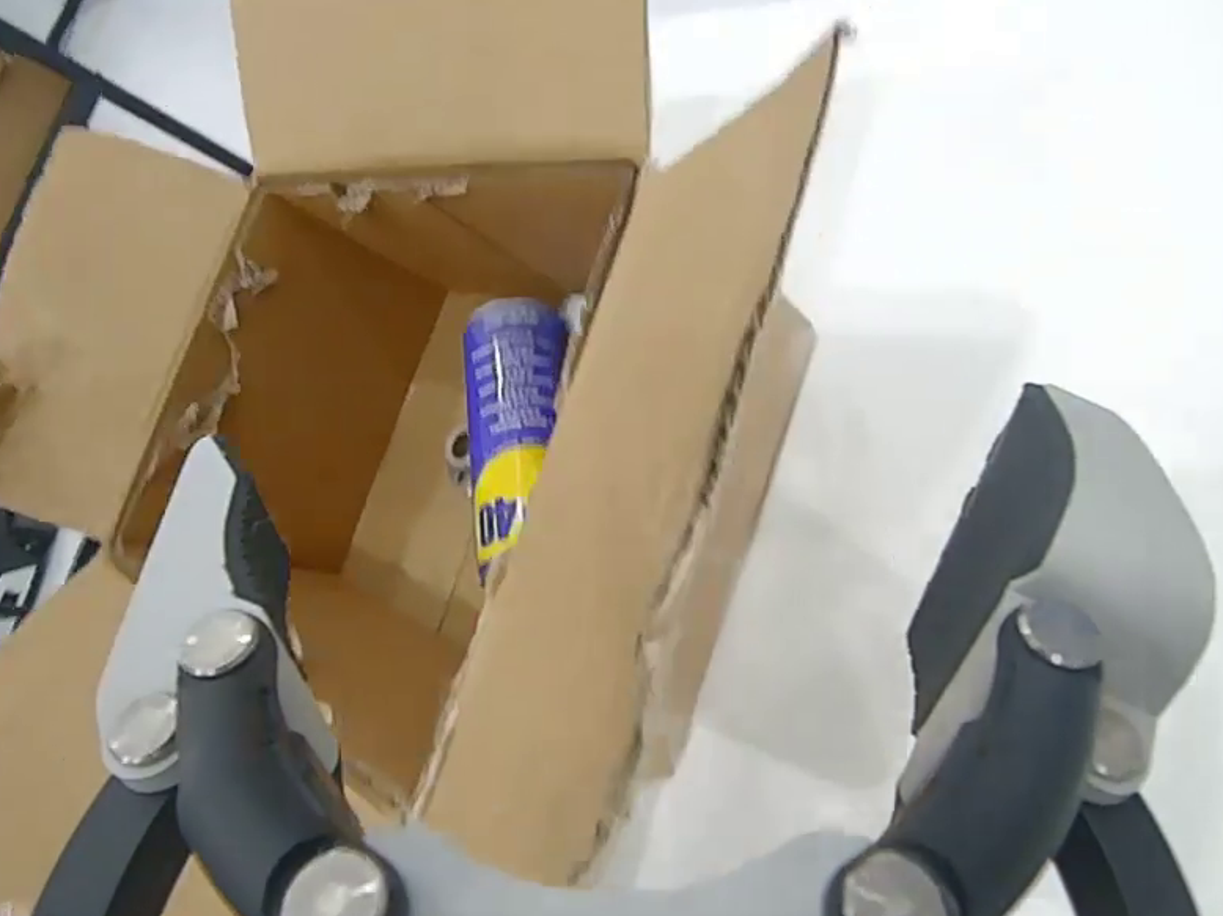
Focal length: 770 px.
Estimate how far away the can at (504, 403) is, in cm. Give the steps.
Actual size ≈ 14.7 cm
Endpoints: (478, 563), (522, 297)
Size in the image = √((522 − 478)² + (563 − 297)²) = 270 px
Distance from the camera = focal length × actual size / size in the image = 770 × 14.7 / 270 = 41.9 cm
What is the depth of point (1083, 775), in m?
0.067
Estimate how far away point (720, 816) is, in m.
0.346
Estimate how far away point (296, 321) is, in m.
0.467
